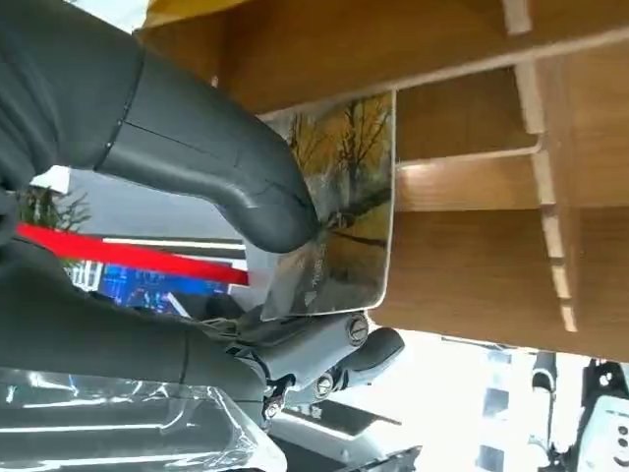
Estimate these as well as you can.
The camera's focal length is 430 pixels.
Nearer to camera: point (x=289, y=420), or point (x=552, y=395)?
point (x=552, y=395)
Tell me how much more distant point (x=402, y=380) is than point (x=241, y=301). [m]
3.91
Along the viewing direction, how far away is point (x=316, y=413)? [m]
5.47
